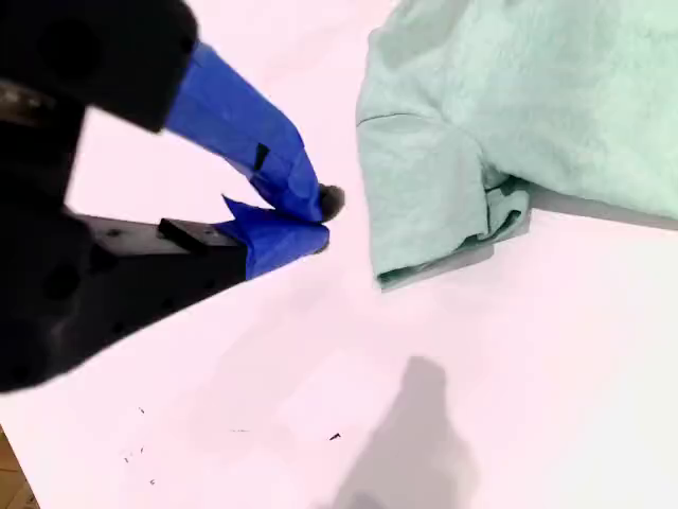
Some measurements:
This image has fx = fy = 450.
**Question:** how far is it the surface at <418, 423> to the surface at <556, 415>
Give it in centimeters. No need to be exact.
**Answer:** 4 cm

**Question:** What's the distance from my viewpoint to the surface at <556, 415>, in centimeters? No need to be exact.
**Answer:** 12 cm

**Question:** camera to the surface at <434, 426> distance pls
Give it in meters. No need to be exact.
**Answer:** 0.14 m

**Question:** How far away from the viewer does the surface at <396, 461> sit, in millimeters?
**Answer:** 140 mm

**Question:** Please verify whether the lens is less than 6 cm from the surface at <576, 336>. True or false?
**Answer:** false

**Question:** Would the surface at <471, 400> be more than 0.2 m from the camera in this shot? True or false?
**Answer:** false

